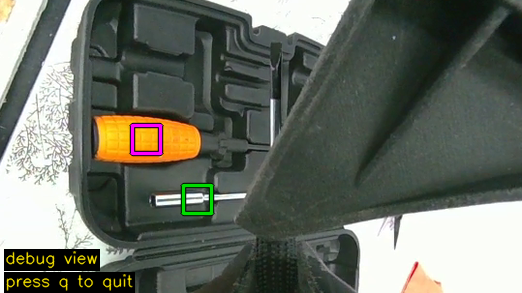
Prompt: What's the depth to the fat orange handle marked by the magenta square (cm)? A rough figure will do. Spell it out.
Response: Twenty-one centimetres

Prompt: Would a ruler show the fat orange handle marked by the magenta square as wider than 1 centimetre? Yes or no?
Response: Yes

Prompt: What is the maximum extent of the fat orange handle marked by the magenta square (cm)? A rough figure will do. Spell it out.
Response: Six centimetres

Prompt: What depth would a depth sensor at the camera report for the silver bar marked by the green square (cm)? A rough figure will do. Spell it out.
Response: Twenty-five centimetres

